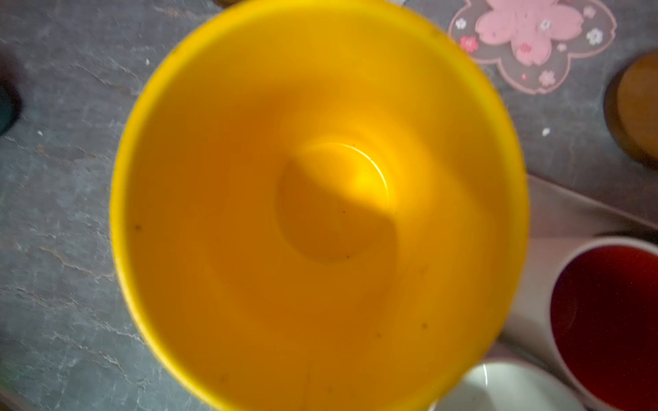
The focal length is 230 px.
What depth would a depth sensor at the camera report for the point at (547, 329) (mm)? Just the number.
123
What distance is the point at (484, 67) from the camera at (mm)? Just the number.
234
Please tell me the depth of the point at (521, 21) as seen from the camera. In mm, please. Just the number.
236
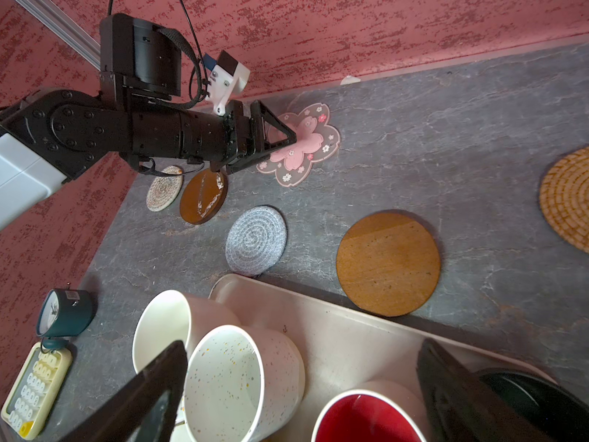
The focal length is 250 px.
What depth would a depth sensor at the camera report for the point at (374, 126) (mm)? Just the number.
360
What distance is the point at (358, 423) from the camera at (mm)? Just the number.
231
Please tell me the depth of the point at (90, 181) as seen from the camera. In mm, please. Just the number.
620
